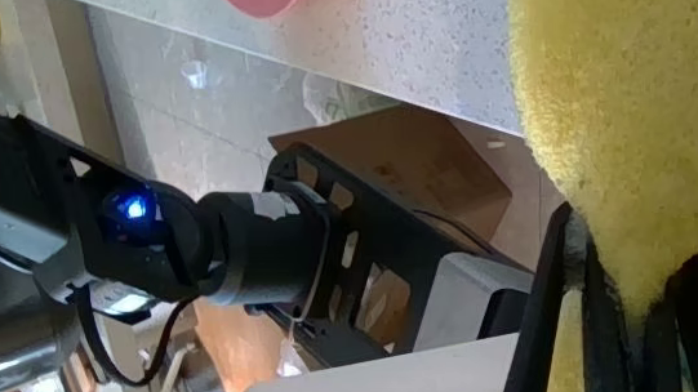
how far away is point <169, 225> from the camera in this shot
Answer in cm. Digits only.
59.0

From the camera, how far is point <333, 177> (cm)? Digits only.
68.0

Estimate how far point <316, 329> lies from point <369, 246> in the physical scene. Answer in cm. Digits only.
9.3

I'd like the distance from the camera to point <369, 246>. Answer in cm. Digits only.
64.3

